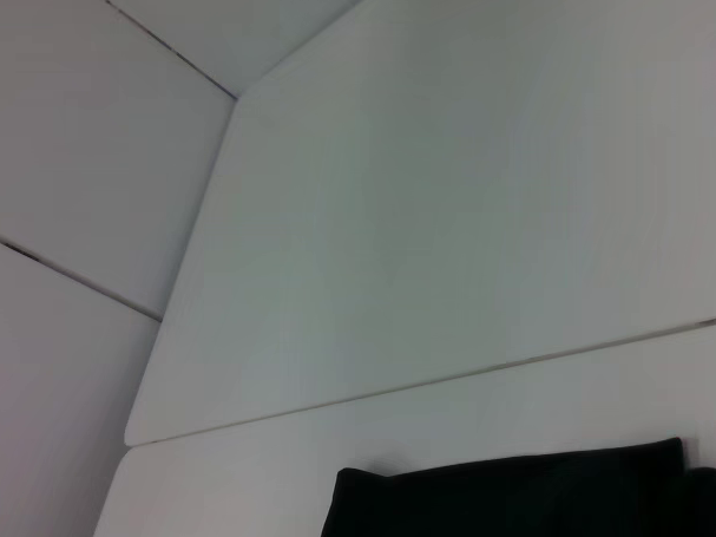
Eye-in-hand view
Query: What distance is the point at (478, 392) from the camera at? Use centimetres. Just the number.
Result: 48.7
Query: What's the distance from my viewpoint to the point at (578, 307)? Use centimetres. Just the number.
Result: 46.1
Query: The point at (336, 72) and the point at (540, 76): which of them is farther from the lens?
Result: point at (336, 72)
Query: Compare the depth of the point at (394, 117) and the point at (168, 141). Which is farther?
Result: point at (168, 141)
Query: Guess how far the point at (10, 525) is from the lens. Use centimetres. Just the number.
Result: 77.8
